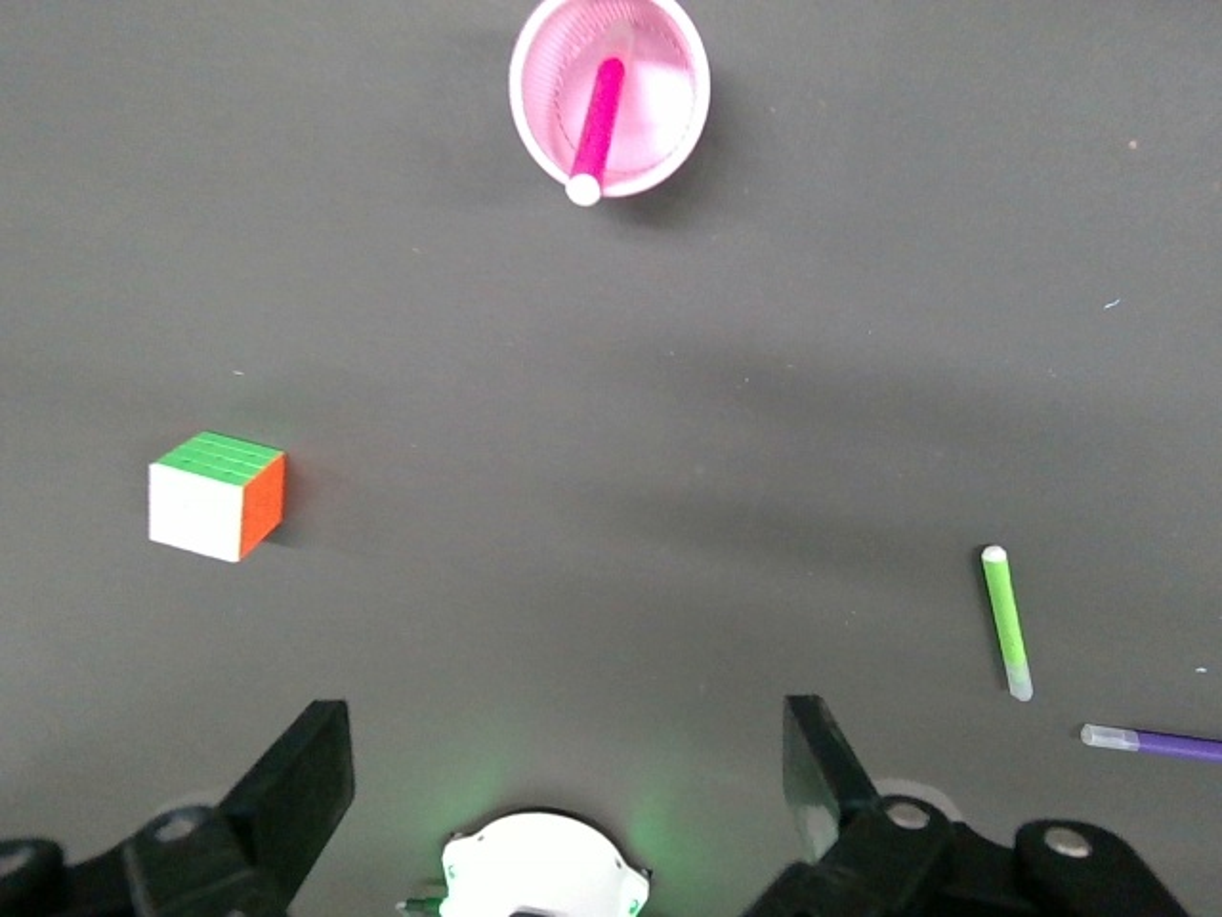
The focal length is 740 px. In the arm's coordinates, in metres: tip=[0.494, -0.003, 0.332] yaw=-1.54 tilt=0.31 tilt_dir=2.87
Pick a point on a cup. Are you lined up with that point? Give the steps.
Cup: pixel (659, 58)
Going straight down, the gripper lands at: (649, 365)
Offset right in the picture ≈ 0.006 m
Offset up in the picture ≈ 0.175 m
Picture right, in the arm's axes = (cos(yaw), sin(yaw)) = (cos(-1.54), sin(-1.54)) = (0.031, -1.000)
Picture up, in the arm's axes = (-sin(yaw), cos(yaw)) = (1.000, 0.031)
Move = offset right · picture right + offset up · picture up = 0.006 · (0.031, -1.000) + 0.175 · (1.000, 0.031) = (0.175, -0.001) m
Goal = tip + move = (0.494, -0.003) + (0.175, -0.001) = (0.669, -0.004) m
Distance to move = √(0.175² + (-0.001)²) = 0.175 m
Lined up (within 0.02 m)? 0.175 ≥ 0.02, so no
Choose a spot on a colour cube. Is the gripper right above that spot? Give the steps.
Colour cube: pixel (216, 497)
Going straight down, the gripper lands at: (649, 365)
Offset right in the picture ≈ -0.279 m
Offset up in the picture ≈ -0.074 m
Picture right, in the arm's axes = (cos(yaw), sin(yaw)) = (cos(-1.54), sin(-1.54)) = (0.031, -1.000)
Picture up, in the arm's axes = (-sin(yaw), cos(yaw)) = (1.000, 0.031)
Move = offset right · picture right + offset up · picture up = -0.279 · (0.031, -1.000) + (-0.074) · (1.000, 0.031) = (-0.083, 0.277) m
Goal = tip + move = (0.494, -0.003) + (-0.083, 0.277) = (0.411, 0.274) m
Distance to move = √((-0.083)² + 0.277²) = 0.289 m
Lined up (within 0.02 m)? 0.289 ≥ 0.02, so no
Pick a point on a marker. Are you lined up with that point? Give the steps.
Marker: pixel (596, 119)
Going straight down, the gripper lands at: (649, 365)
Offset right in the picture ≈ -0.019 m
Offset up in the picture ≈ 0.141 m
Picture right, in the arm's axes = (cos(yaw), sin(yaw)) = (cos(-1.54), sin(-1.54)) = (0.031, -1.000)
Picture up, in the arm's axes = (-sin(yaw), cos(yaw)) = (1.000, 0.031)
Move = offset right · picture right + offset up · picture up = -0.019 · (0.031, -1.000) + 0.141 · (1.000, 0.031) = (0.140, 0.023) m
Goal = tip + move = (0.494, -0.003) + (0.140, 0.023) = (0.634, 0.020) m
Distance to move = √(0.140² + 0.023²) = 0.142 m
Lined up (within 0.02 m)? 0.142 ≥ 0.02, so no
